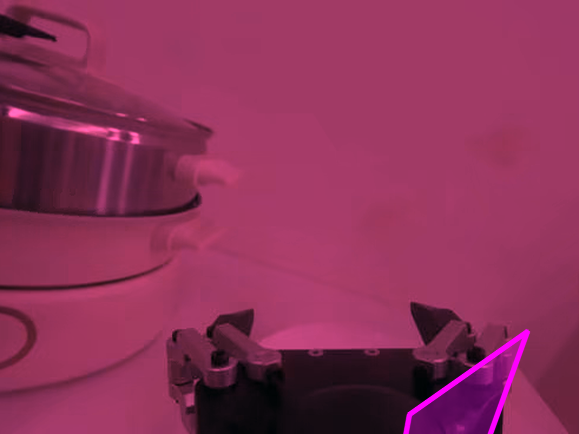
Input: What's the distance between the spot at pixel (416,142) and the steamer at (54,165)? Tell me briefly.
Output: I get 21.1 inches.
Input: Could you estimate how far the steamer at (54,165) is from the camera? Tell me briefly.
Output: I'd say 10.2 inches.
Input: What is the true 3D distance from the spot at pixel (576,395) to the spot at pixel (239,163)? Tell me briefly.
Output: They're about 30.0 inches apart.
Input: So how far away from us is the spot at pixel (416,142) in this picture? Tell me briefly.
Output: The camera is 25.2 inches from the spot at pixel (416,142).
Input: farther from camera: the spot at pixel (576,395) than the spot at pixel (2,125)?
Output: yes
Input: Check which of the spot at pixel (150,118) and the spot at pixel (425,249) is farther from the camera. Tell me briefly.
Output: Probably the spot at pixel (425,249).
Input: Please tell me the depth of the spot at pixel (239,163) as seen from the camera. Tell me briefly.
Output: I'd say 27.3 inches.
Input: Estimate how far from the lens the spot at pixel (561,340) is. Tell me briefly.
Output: About 26.3 inches.
